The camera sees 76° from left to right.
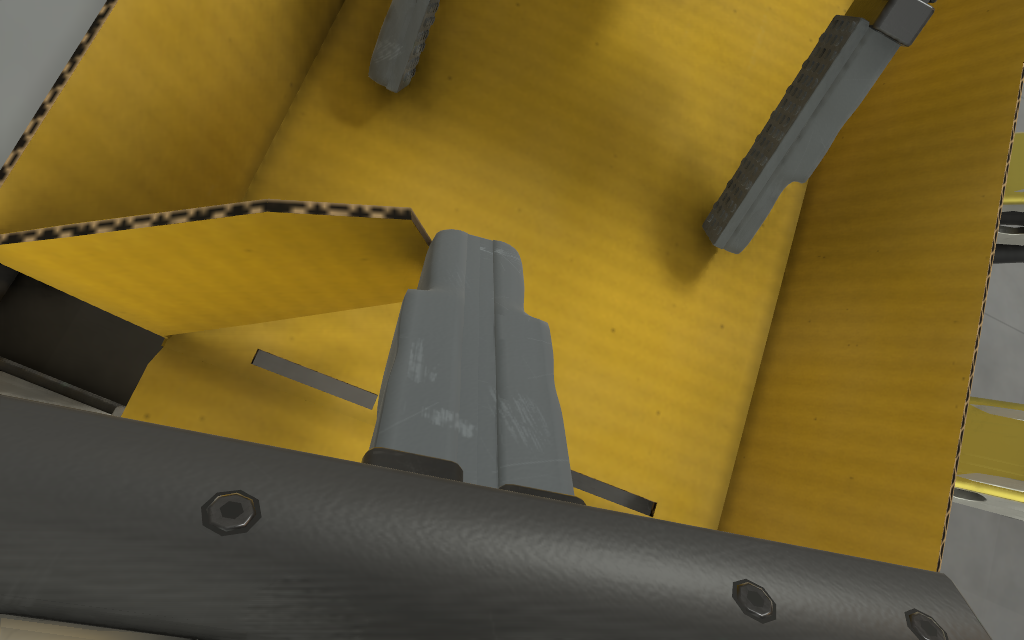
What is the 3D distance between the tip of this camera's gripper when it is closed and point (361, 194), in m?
0.07

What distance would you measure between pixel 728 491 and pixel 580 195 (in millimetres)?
110

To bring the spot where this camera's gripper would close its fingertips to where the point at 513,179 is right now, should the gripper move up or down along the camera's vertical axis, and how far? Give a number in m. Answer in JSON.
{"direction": "up", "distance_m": 0.036}

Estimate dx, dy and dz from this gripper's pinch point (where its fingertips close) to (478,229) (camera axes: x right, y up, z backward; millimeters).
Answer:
(-1, 18, -61)

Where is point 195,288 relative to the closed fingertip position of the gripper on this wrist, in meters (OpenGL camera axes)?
(-0.065, -0.003, -0.004)

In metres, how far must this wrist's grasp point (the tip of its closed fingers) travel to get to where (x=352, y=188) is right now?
0.07

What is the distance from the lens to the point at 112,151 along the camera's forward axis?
0.499 feet

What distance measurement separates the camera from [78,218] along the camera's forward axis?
149 mm

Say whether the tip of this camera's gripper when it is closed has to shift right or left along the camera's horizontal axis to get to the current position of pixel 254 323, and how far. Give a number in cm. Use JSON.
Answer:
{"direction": "left", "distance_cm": 6.0}

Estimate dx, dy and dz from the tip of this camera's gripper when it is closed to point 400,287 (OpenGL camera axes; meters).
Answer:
(-0.018, -0.003, -0.014)

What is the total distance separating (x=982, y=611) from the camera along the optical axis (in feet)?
3.71

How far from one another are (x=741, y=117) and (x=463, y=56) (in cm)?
10.5

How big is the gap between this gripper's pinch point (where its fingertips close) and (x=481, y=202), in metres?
0.07

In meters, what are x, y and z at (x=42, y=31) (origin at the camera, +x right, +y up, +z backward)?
(-0.139, 0.086, -0.196)

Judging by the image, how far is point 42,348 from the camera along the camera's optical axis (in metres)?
0.87

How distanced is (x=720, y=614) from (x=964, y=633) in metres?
0.03

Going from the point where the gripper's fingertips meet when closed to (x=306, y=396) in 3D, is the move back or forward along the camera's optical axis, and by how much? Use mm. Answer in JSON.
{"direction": "forward", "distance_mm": 40}

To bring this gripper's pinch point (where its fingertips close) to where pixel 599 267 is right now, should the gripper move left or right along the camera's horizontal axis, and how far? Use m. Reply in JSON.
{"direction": "right", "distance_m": 0.039}

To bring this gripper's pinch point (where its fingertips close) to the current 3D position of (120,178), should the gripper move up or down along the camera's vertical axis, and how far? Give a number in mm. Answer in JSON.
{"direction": "up", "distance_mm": 23}

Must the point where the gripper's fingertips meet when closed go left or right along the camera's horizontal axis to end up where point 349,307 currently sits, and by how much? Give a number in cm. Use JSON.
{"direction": "left", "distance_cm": 3.3}
